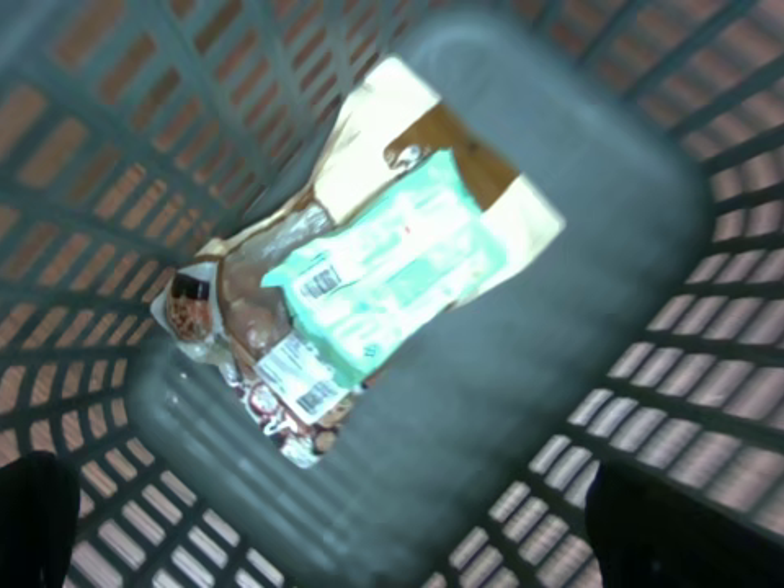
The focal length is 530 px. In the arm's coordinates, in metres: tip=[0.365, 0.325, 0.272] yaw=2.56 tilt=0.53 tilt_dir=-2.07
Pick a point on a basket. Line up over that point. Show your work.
Basket: at (716, 409)
Where the gripper would land: (340, 378)
Offset right in the picture ≈ 0.165 m
Offset up in the picture ≈ -0.004 m
Picture right, in the arm's axes = (cos(yaw), sin(yaw)) = (cos(2.56), sin(2.56)) = (-0.836, 0.549)
Picture up, in the arm's axes = (-sin(yaw), cos(yaw)) = (-0.549, -0.836)
Move = offset right * picture right + offset up * picture up = 0.165 * (-0.836, 0.549) + (-0.004) * (-0.549, -0.836) = (-0.136, 0.094) m
Goal = tip + move = (0.365, 0.325) + (-0.136, 0.094) = (0.229, 0.419) m
Length of the move = sqrt((-0.136)^2 + 0.094^2) = 0.165 m
Lined up already (within 0.02 m)? 0.165 >= 0.02, so no
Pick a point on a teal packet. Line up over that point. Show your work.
Teal packet: at (397, 278)
Where the gripper would land: (340, 378)
Offset right in the picture ≈ 0.031 m
Offset up in the picture ≈ 0.057 m
Picture right, in the arm's axes = (cos(yaw), sin(yaw)) = (cos(2.56), sin(2.56)) = (-0.836, 0.549)
Picture up, in the arm's axes = (-sin(yaw), cos(yaw)) = (-0.549, -0.836)
Move = offset right * picture right + offset up * picture up = 0.031 * (-0.836, 0.549) + 0.057 * (-0.549, -0.836) = (-0.057, -0.031) m
Goal = tip + move = (0.365, 0.325) + (-0.057, -0.031) = (0.308, 0.294) m
Length of the move = sqrt((-0.057)^2 + (-0.031)^2) = 0.065 m
Lined up already (within 0.02 m)? 0.065 >= 0.02, so no
